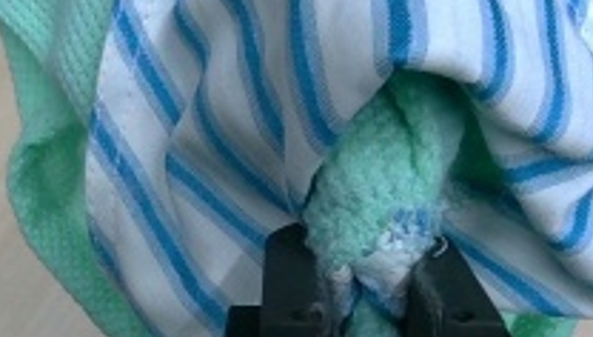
What's the distance between the spot at pixel column 155, row 107 and the spot at pixel column 181, row 301 in mm?
=> about 35 millimeters
Does the spot at pixel column 181, row 301 lie farther from the camera than the spot at pixel column 511, row 189? (Y/N)
=> Y
Given the spot at pixel column 565, row 284 and the spot at pixel column 109, row 1, return the one farther from the camera.
=> the spot at pixel column 109, row 1
